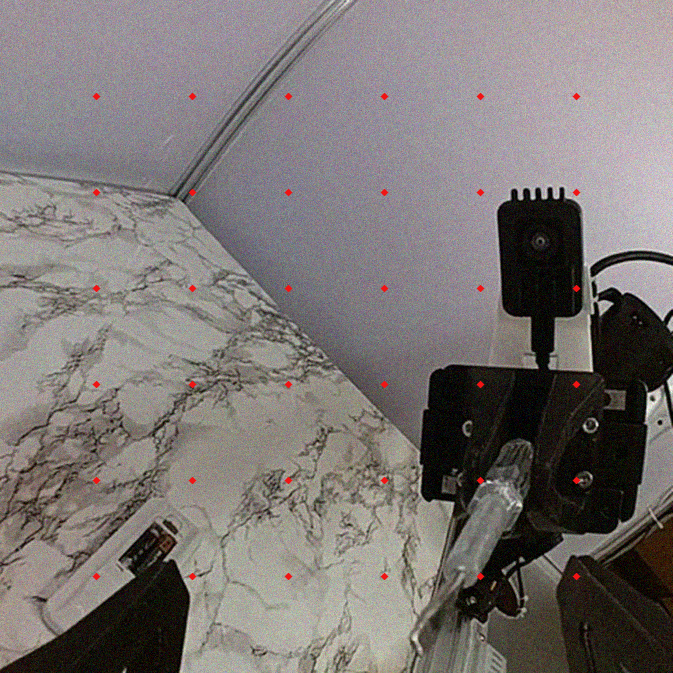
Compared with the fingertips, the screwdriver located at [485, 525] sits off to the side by 1.0 in right.
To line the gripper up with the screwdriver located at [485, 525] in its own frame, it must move 0.4 in up.
